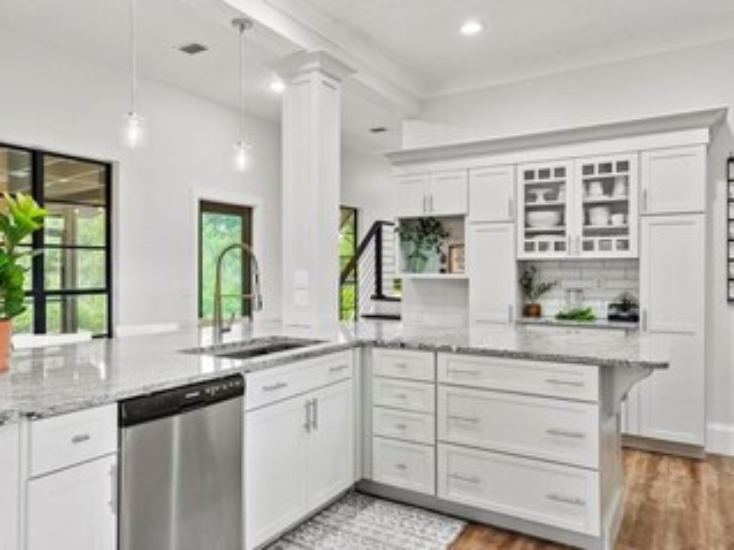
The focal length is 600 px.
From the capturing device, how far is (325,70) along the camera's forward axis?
13.4 ft

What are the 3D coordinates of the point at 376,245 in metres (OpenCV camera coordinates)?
(0.07, -0.40, 7.95)

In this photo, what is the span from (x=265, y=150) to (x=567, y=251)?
3.54 meters

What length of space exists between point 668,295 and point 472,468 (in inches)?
88.3

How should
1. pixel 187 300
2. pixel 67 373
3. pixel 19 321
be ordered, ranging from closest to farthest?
pixel 67 373 → pixel 19 321 → pixel 187 300

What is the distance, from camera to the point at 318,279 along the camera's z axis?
4.07 meters

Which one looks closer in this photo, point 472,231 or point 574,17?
point 574,17

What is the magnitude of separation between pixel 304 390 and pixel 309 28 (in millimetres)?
2429

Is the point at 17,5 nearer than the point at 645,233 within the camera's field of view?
Yes

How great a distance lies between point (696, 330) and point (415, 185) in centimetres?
247

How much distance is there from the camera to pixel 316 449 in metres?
3.06

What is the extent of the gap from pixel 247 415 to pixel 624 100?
4.09m

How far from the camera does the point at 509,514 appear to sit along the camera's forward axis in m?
3.09

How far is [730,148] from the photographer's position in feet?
15.2

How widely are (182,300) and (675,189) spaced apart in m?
4.19

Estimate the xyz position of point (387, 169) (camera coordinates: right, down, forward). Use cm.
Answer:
(25, -158, 901)

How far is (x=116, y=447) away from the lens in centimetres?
194

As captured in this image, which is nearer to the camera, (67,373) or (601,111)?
(67,373)

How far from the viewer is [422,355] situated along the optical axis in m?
3.31

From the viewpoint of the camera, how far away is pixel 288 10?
3.74m

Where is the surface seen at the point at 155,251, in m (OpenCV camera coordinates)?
(-1.97, -0.21, 5.37)

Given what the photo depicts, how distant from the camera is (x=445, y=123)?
227 inches

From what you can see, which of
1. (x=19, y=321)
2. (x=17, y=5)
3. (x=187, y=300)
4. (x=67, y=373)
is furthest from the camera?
(x=187, y=300)
